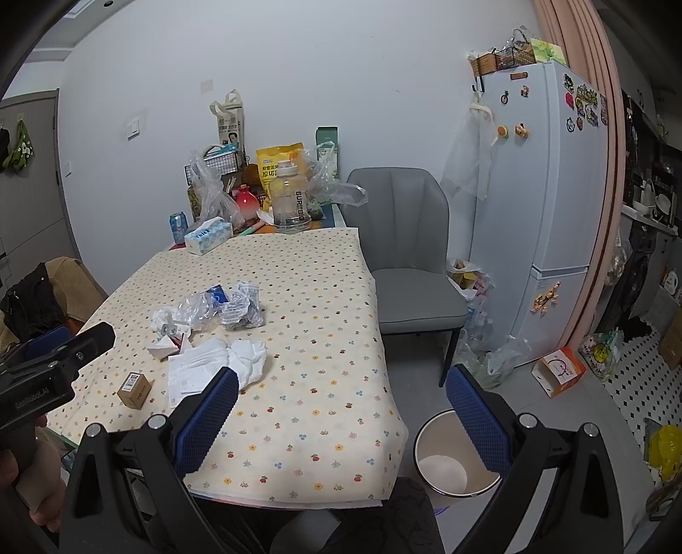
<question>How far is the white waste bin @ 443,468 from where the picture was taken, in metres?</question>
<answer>About 0.629 metres.</answer>
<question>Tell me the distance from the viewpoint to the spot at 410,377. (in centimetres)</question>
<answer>Roughly 118.7 centimetres from the viewpoint.</answer>
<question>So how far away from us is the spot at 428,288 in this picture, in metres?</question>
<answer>About 1.036 metres from the camera.</answer>
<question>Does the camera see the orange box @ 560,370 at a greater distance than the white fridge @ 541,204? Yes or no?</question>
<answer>yes</answer>
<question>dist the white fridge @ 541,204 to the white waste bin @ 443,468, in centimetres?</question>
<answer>Somewhere around 99.4 centimetres.</answer>
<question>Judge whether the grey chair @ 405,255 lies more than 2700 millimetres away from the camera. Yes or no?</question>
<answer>no</answer>
